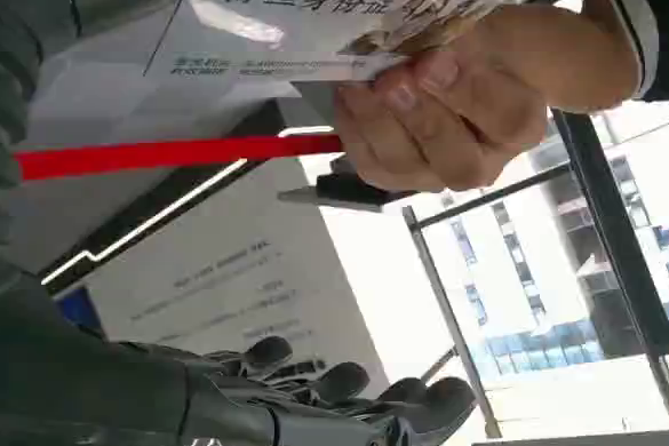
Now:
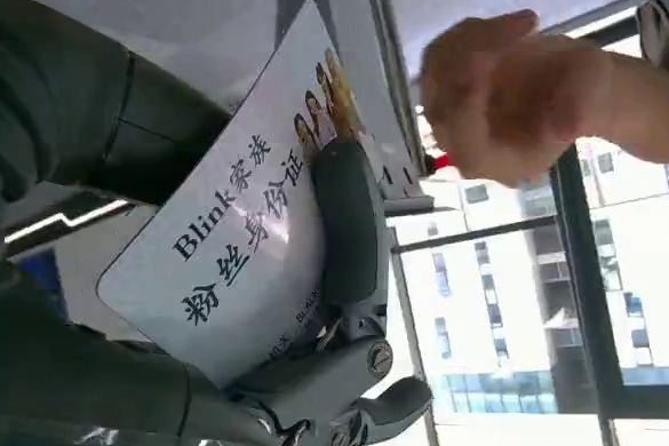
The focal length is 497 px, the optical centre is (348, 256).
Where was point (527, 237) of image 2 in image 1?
[544, 189]
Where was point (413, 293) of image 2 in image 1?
[439, 266]
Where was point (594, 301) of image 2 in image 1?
[622, 241]
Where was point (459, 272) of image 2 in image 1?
[481, 238]
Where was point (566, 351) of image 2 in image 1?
[602, 296]
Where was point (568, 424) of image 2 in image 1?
[618, 368]
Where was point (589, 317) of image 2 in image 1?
[620, 258]
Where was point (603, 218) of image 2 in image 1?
[619, 156]
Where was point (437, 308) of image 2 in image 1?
[465, 275]
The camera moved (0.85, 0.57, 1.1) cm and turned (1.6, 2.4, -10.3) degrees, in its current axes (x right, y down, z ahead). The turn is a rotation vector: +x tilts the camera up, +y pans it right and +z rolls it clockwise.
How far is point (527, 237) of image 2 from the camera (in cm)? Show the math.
Match in image 1: (544, 189)
Lens distortion: small
Corrected for the turn = (544, 189) rotated by (-1.6, -2.4, 10.3) degrees = (527, 238)
Parallax in y = 238 - 237 = 1 px, too small to triangulate
Estimated depth ≈ 336.5 cm
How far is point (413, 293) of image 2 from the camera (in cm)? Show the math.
Match in image 1: (439, 266)
Lens distortion: small
Corrected for the turn = (439, 266) rotated by (-1.6, -2.4, 10.3) degrees = (413, 294)
Parallax in y = 294 - 293 = 1 px, too small to triangulate
Estimated depth ≈ 379.4 cm
